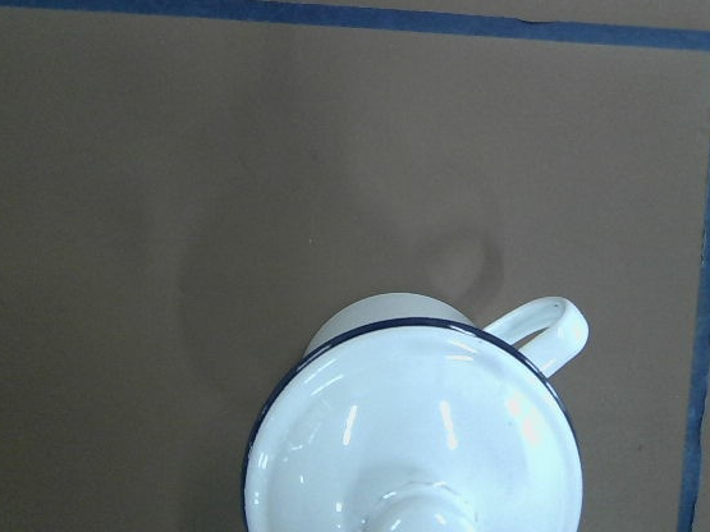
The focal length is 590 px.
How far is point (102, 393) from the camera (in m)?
0.282
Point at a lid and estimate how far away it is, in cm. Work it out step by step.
Location: (404, 429)
Endpoints: (256, 425), (569, 425)
Apparent size = 569 - 256 = 313 px
Actual size ≈ 9.7 cm
Distance from the camera = focal length · actual size / apparent size = 590 · 9.7 / 313 = 18.3 cm
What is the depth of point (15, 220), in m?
0.277
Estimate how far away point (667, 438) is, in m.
0.293
